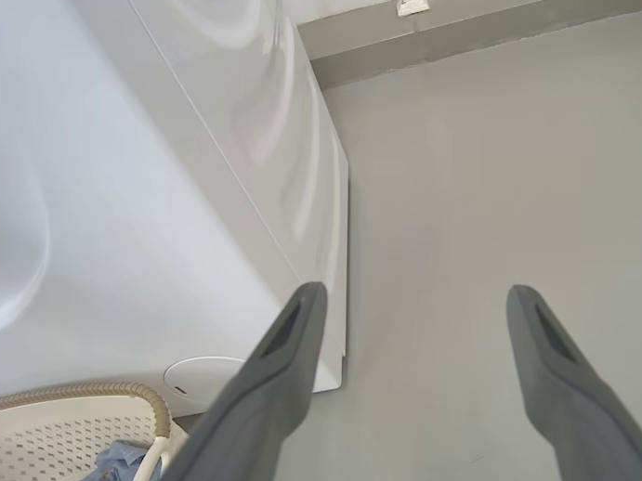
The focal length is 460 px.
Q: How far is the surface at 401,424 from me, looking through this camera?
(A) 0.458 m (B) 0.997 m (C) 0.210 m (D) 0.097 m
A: A
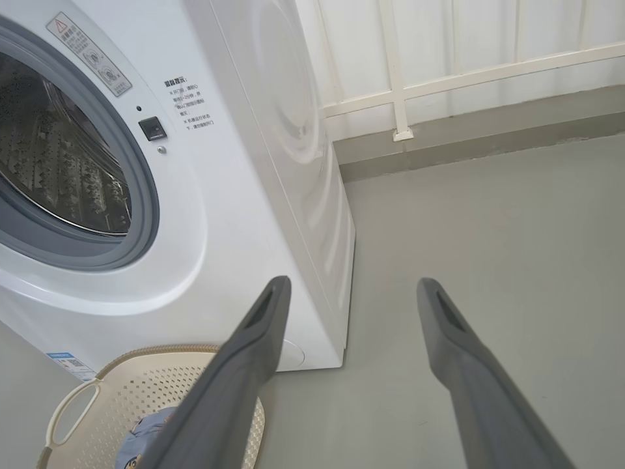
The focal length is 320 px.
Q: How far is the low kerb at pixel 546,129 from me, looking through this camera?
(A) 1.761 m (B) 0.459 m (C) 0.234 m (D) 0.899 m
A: D
